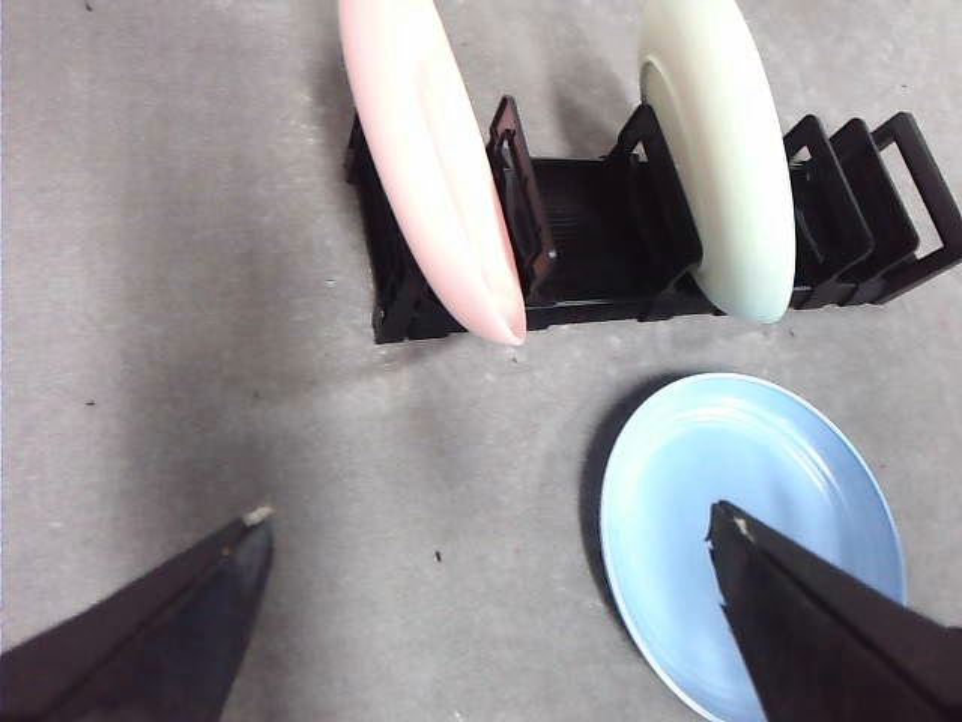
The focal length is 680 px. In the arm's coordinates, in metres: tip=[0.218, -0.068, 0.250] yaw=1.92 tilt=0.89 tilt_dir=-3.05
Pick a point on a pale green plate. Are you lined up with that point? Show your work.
Pale green plate: pixel (722, 151)
Going straight down, the gripper lands at: (350, 651)
Error right in the image ≈ 0.130 m
Error up in the image ≈ 0.195 m
Image right, in the arm's axes = (cos(yaw), sin(yaw)) = (cos(1.92), sin(1.92)) = (-0.342, 0.940)
Image up, in the arm's axes = (-sin(yaw), cos(yaw)) = (-0.940, -0.342)
Move = error right · image right + error up · image up = 0.130 · (-0.342, 0.940) + 0.195 · (-0.940, -0.342) = (-0.228, 0.056) m
Target = tip + move = (0.218, -0.068) + (-0.228, 0.056) = (-0.010, -0.012) m
Distance to move = √((-0.228)² + 0.056²) = 0.235 m
Lined up (within 0.02 m)? 0.235 ≥ 0.02, so no
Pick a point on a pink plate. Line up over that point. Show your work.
Pink plate: pixel (429, 167)
Going straight down, the gripper lands at: (350, 651)
Error right in the image ≈ -0.004 m
Error up in the image ≈ 0.145 m
Image right, in the arm's axes = (cos(yaw), sin(yaw)) = (cos(1.92), sin(1.92)) = (-0.342, 0.940)
Image up, in the arm's axes = (-sin(yaw), cos(yaw)) = (-0.940, -0.342)
Move = error right · image right + error up · image up = -0.004 · (-0.342, 0.940) + 0.145 · (-0.940, -0.342) = (-0.135, -0.053) m
Target = tip + move = (0.218, -0.068) + (-0.135, -0.053) = (0.083, -0.121) m
Distance to move = √((-0.135)² + (-0.053)²) = 0.145 m
Lined up already (within 0.02 m)? 0.145 ≥ 0.02, so no
